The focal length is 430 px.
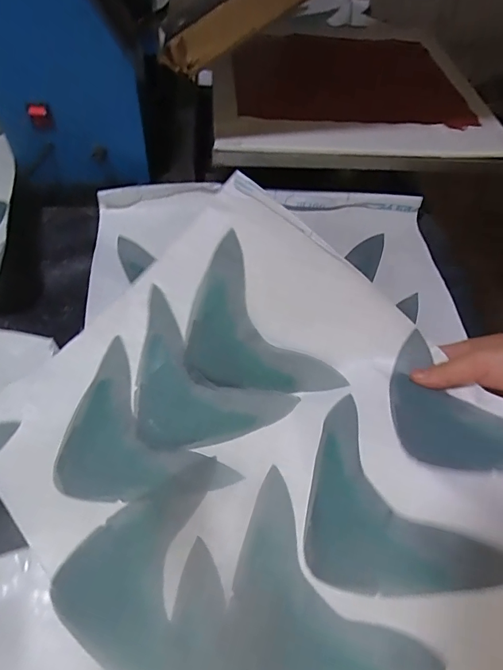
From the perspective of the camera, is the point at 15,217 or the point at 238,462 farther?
the point at 15,217

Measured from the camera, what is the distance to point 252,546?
1.151ft

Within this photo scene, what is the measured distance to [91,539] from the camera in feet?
1.13

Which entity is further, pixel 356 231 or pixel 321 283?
pixel 356 231

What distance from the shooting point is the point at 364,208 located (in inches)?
22.94

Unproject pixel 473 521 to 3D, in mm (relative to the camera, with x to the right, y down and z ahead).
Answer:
(140, 117, 270)

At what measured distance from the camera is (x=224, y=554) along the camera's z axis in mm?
348

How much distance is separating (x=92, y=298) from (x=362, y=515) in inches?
13.93

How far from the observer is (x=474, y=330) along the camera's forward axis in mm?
1329

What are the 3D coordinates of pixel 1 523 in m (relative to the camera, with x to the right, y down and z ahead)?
(-0.204, 0.154, 0.350)

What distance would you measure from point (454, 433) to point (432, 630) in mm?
131

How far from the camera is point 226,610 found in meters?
0.33

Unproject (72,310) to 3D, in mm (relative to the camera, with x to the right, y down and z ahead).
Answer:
(-201, -28, 481)

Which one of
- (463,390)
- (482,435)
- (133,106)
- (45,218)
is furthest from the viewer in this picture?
(45,218)

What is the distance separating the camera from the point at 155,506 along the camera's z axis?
0.36 meters

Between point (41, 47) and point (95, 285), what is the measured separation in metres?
0.25

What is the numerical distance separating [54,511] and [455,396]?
1.153ft

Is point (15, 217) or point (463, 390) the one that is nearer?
point (463, 390)

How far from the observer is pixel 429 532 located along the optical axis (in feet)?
0.94

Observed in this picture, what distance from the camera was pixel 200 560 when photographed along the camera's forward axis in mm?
345

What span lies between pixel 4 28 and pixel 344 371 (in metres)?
0.48

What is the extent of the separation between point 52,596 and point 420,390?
334mm

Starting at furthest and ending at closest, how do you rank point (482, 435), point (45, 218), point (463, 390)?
point (45, 218) > point (463, 390) > point (482, 435)
